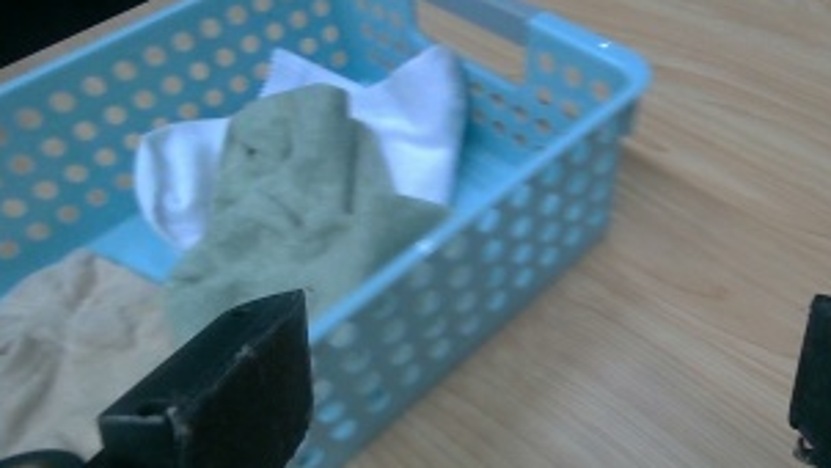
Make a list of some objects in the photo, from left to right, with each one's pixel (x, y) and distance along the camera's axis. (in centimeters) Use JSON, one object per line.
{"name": "green cloth", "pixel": [304, 196], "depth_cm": 26.4}
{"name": "white cloth", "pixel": [416, 117], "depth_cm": 28.5}

